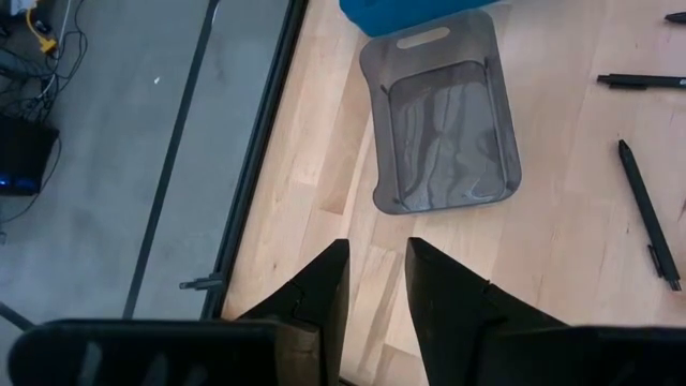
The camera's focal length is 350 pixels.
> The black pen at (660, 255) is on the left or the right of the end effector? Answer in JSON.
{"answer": "right"}
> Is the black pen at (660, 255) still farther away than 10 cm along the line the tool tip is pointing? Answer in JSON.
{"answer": true}
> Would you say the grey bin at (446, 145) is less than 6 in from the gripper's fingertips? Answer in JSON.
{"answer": false}
